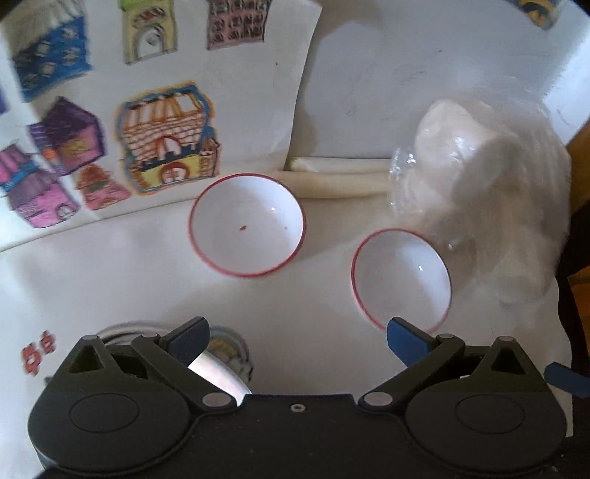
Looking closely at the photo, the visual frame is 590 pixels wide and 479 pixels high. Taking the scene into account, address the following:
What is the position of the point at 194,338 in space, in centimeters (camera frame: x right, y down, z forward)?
(-4.8, 3.9, 11.6)

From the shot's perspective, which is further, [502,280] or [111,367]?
[502,280]

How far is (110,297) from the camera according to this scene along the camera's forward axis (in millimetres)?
191

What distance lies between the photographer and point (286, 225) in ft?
0.728

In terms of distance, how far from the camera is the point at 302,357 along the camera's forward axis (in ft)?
0.648

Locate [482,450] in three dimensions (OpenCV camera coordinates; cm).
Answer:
(3.7, 3.9, 3.5)

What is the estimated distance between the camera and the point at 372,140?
24.1cm

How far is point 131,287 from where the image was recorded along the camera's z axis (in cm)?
19.8

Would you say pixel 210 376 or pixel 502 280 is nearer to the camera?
pixel 210 376

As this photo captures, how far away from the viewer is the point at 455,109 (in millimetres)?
147

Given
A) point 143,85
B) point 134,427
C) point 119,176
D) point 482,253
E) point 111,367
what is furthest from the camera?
point 482,253

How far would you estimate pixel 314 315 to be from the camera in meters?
0.213

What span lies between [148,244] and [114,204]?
53 millimetres

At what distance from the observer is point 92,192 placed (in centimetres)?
18.6

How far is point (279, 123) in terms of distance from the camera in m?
0.196

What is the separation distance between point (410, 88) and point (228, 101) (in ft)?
0.489

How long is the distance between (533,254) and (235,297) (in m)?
0.256

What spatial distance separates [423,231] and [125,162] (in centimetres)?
24.6

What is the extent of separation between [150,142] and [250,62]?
9.3 cm

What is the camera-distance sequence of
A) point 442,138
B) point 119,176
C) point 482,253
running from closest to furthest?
point 442,138, point 119,176, point 482,253

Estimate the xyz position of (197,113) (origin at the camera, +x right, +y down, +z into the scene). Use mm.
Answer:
(-71, -99, 166)

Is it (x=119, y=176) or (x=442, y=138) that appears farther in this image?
(x=119, y=176)

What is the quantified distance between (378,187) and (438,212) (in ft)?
0.251
